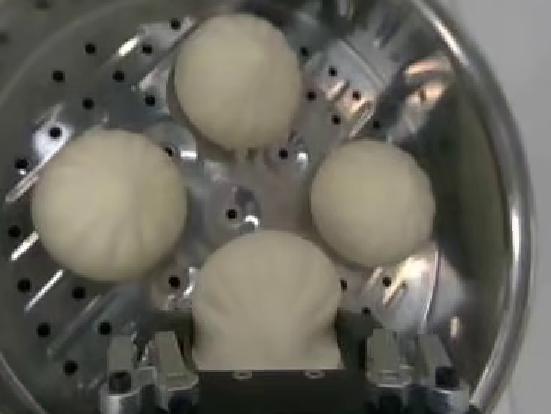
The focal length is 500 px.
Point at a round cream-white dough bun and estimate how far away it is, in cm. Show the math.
Location: (110, 189)
Edge pixels: (56, 260), (162, 153)
Size in pixels = sqrt((162 - 56)**2 + (260 - 153)**2) = 151 px
Real size ~ 7.2 cm
Depth = focal length * real size / size in pixels = 500 * 7.2 / 151 = 23.8 cm
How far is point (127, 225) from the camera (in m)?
0.232
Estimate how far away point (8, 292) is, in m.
0.245
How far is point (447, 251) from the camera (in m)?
0.300
